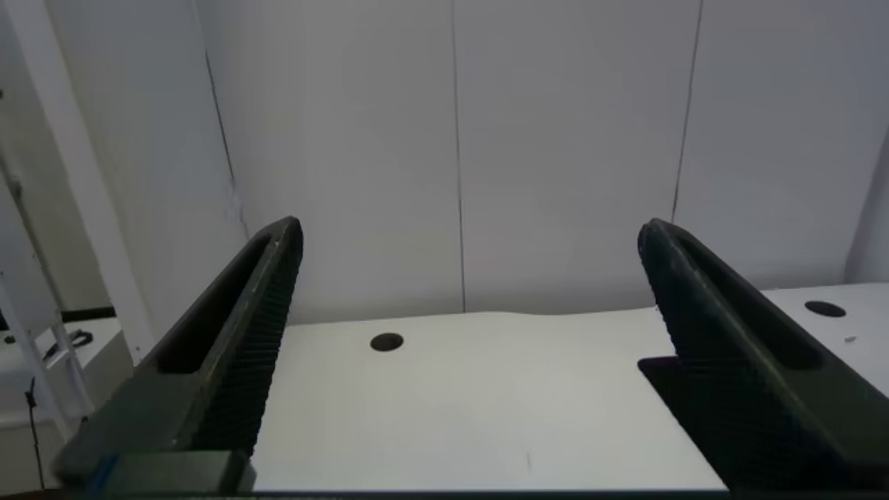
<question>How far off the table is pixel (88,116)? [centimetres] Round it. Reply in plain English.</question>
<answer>Its height is 42cm.</answer>
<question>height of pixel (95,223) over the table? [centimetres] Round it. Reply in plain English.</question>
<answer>It's 33cm up.</answer>
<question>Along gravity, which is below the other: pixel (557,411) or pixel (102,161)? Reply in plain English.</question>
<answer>It's pixel (557,411).</answer>
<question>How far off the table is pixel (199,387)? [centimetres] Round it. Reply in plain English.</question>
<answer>Its height is 39cm.</answer>
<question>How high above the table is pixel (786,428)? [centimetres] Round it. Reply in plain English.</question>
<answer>It's 38cm up.</answer>
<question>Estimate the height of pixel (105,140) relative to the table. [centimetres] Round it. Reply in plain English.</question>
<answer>It's 40cm up.</answer>
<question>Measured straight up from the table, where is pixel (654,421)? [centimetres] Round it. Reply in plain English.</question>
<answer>It's 0cm up.</answer>
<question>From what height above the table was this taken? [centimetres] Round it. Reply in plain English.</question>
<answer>The camera is at 43cm.</answer>
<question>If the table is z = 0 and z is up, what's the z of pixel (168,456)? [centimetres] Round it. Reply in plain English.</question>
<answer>It's 39cm up.</answer>
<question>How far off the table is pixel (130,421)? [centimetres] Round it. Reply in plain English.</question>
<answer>It's 39cm up.</answer>
